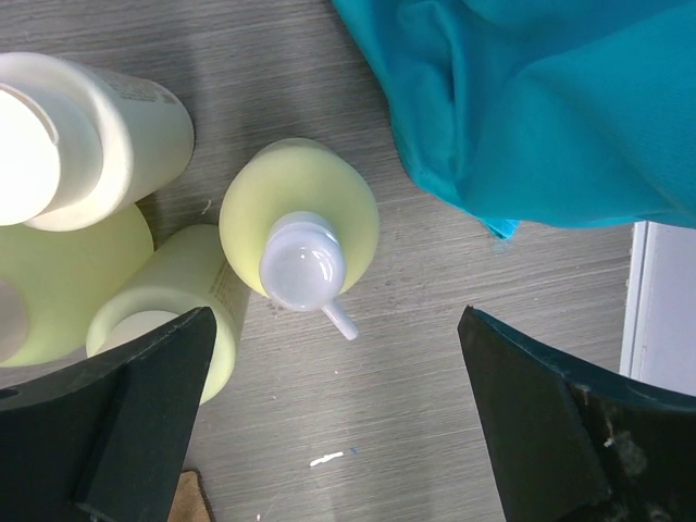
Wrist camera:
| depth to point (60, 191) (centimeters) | 14.6 |
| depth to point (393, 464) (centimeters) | 39.9 |
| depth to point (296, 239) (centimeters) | 14.7 |
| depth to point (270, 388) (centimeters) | 35.8 |
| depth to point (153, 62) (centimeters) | 26.8 |
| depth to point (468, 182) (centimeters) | 27.2 |
